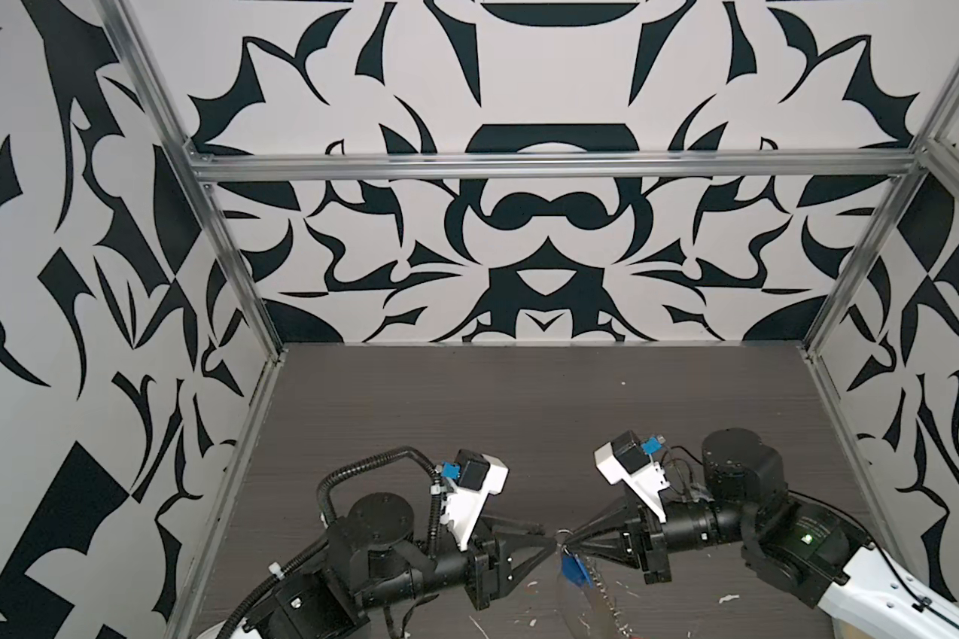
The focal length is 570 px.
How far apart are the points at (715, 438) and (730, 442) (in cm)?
1.5
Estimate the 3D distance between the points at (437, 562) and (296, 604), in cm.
12.9
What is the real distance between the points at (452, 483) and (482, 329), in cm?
72.9
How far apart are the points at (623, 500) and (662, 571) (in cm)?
8.2
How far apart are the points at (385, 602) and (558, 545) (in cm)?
18.8
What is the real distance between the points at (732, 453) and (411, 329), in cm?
86.3
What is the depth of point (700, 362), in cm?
124.9
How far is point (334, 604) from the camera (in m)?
0.529
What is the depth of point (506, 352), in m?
1.246
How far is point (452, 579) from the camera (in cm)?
55.7
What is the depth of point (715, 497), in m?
0.562
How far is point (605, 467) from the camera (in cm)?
56.1
